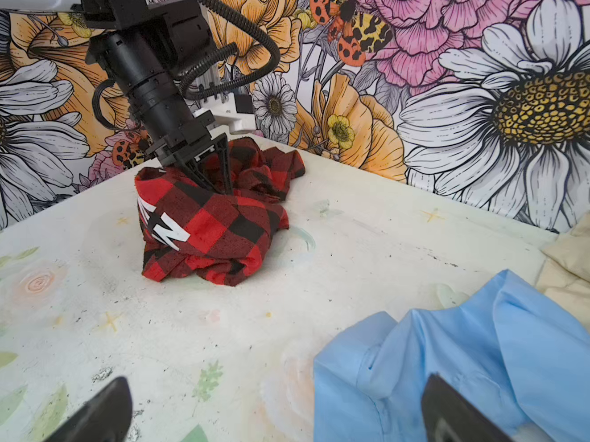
### Are my fingertips within 12 centimeters of the checked cloth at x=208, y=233? Answer in JSON.
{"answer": false}

